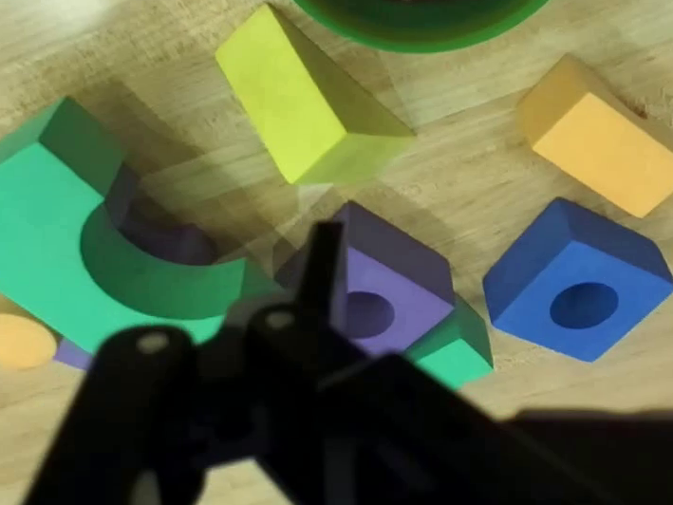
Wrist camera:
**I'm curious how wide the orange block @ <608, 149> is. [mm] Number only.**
40

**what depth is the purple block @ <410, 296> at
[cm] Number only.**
37.3

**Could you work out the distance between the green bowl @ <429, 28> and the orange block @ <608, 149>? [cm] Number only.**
10.8

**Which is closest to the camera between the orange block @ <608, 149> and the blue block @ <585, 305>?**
orange block

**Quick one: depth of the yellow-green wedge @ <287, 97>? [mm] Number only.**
305

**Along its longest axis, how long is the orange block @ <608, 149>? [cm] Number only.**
8.3

